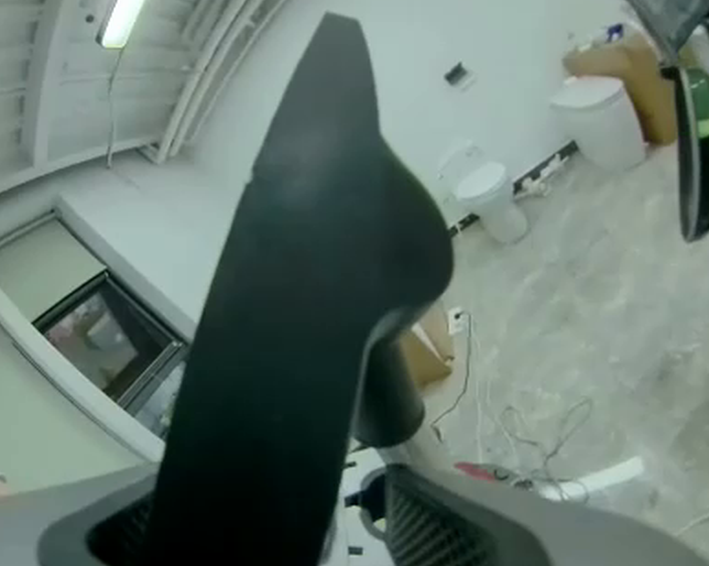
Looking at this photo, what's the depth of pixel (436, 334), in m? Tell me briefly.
In camera coordinates, pixel (436, 334) has a depth of 1.42 m.
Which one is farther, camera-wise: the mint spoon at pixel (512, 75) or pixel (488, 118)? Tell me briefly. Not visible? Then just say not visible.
not visible
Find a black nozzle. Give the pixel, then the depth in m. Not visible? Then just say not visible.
(292, 312), 0.08 m
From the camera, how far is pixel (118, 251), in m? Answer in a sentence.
The distance between the camera and pixel (118, 251) comes out to 1.43 m.
